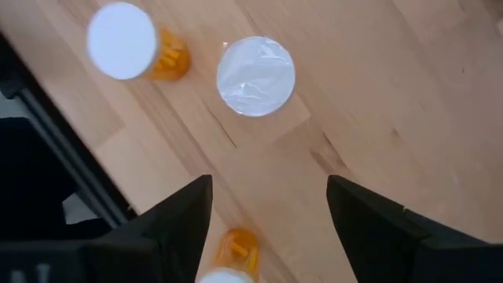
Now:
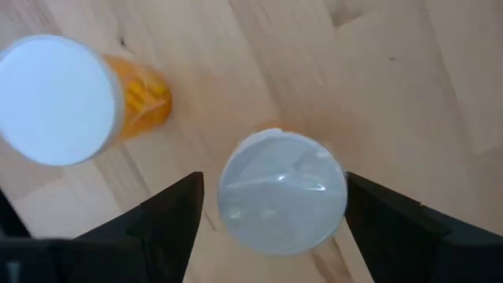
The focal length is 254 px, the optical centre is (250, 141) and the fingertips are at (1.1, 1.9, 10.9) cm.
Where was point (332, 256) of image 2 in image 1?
[328, 153]
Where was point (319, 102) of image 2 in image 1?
[293, 30]
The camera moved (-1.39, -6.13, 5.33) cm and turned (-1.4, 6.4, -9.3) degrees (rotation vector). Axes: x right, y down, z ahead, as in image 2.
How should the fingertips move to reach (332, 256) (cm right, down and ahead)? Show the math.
Match in image 1: (328, 153)
Lens distortion: small
With the camera's turn undone = (328, 153) rotated by (1.4, -6.4, 9.3) degrees = (296, 156)
Disparity in y = 156 − 256 = -100 px
Pixels from centre = 156 − 141 = 15 px
Depth = (focal length × move down − pixels from centre × move ahead) / disparity = (254 × (-6.13) − 15 × 5.33) / (-100) = (-1557.02 − 79.95) / (-100) = -1636.97 / (-100) = 16.4 cm
Right of the camera = (x − centre x) × depth / focal length = (332 − 250) × 16.4 / 254 = 5.3 cm
Down from the camera = (y − centre y) × depth / focal length = (256 − 141) × 16.4 / 254 = 7.4 cm
Offset = (right, down, depth) − fingertips = (5.3, 7.4, 16.4) − (1.1, 1.9, 10.9) = (4.2, 5.5, 5.5) cm
Would the fingertips close on that exact spot? no
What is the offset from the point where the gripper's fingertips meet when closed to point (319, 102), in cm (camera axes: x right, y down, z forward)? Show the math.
Match in image 1: (293, 30)
Lens distortion: small
With the camera's turn undone = (293, 30) rotated by (1.4, -6.4, 9.3) degrees = (282, 31)
Disparity in y = 31 − 102 = -71 px
Pixels from centre = 31 − 141 = -110 px
Depth = (focal length × move down − pixels from centre × move ahead) / disparity = (254 × (-6.13) − (-110) × 5.33) / (-71) = (-1557.02 − (-586.3)) / (-71) = -970.72 / (-71) = 13.7 cm
Right of the camera = (x − centre x) × depth / focal length = (319 − 250) × 13.7 / 254 = 3.7 cm
Down from the camera = (y − centre y) × depth / focal length = (102 − 141) × 13.7 / 254 = -2.1 cm
Offset = (right, down, depth) − fingertips = (3.7, -2.1, 13.7) − (1.1, 1.9, 10.9) = (2.6, -4.0, 2.8) cm
Would the fingertips close on that exact spot? no
